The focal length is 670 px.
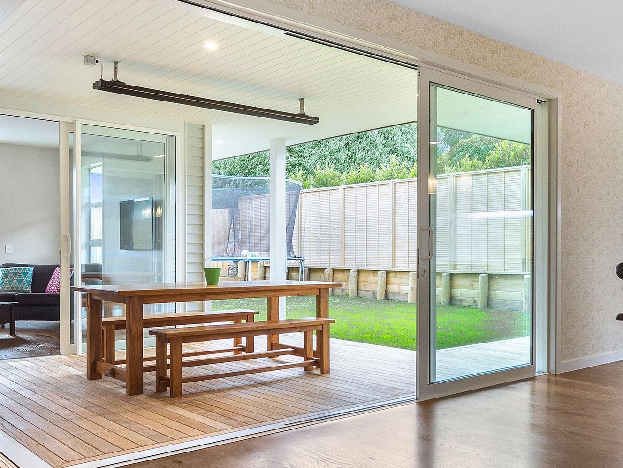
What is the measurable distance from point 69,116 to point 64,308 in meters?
1.85

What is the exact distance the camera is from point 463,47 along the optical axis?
463cm

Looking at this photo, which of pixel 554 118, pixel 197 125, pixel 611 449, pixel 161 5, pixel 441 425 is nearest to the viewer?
pixel 611 449

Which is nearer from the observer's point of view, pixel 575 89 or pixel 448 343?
pixel 448 343

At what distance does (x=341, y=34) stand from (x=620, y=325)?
3.89 meters

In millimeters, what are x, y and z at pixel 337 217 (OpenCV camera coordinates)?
(480, -258, 11347)

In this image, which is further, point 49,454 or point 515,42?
point 515,42

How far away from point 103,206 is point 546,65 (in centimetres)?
444

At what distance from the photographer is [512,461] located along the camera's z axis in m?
2.98

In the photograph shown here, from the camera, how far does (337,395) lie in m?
4.60

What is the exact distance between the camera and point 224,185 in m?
13.3

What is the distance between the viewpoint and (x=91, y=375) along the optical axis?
5.52 m

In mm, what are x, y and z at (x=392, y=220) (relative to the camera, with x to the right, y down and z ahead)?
(1261, -202, 10123)

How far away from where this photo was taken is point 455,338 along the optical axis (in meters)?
4.53

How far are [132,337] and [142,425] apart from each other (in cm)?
104

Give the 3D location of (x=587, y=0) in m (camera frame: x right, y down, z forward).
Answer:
(1.72, -1.45, 4.05)

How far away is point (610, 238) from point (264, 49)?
3348mm

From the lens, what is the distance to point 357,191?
1084 centimetres

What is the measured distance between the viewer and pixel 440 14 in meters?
4.40

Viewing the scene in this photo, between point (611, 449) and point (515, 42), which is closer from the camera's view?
point (611, 449)

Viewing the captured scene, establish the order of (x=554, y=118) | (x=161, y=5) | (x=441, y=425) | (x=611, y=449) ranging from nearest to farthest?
(x=611, y=449)
(x=441, y=425)
(x=161, y=5)
(x=554, y=118)

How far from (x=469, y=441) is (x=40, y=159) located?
8.46 metres

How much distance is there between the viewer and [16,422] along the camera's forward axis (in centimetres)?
407
